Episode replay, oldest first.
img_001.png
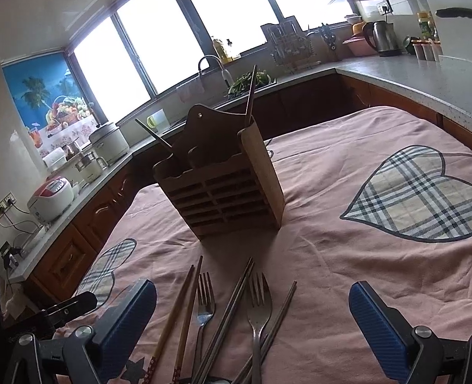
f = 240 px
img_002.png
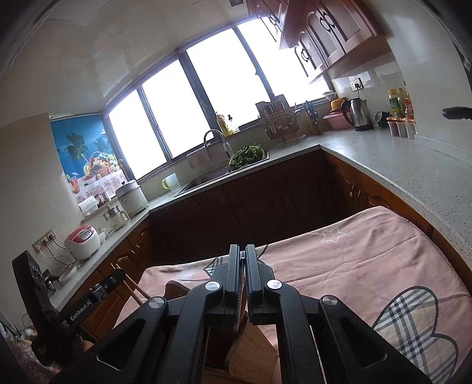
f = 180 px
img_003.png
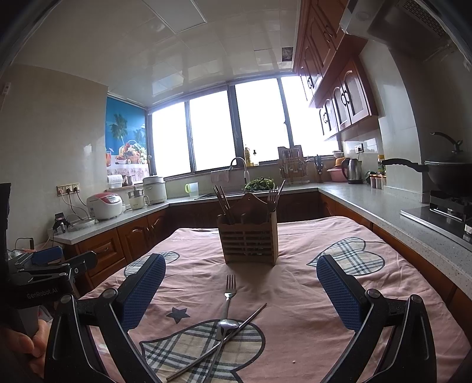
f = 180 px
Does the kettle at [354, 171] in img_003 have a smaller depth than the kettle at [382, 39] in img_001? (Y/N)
N

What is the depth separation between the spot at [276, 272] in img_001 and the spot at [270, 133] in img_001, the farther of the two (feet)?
3.7

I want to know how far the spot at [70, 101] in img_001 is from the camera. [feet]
6.0

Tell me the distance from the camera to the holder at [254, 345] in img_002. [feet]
0.5

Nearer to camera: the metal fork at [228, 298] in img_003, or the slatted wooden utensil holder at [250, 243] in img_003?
metal fork

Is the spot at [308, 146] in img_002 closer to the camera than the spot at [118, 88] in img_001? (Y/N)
Y

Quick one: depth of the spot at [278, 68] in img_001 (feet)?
5.2

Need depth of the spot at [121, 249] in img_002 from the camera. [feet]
3.4

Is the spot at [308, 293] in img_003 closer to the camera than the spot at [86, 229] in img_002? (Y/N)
Y

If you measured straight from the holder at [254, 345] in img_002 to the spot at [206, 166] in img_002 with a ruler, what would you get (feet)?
5.6

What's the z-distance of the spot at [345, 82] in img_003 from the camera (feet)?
3.0

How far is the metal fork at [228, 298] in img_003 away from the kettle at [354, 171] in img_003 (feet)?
4.9

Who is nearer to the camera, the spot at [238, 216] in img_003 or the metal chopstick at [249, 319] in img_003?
metal chopstick at [249, 319] in img_003

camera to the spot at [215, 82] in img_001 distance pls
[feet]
5.7

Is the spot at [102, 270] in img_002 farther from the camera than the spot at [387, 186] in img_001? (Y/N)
Y

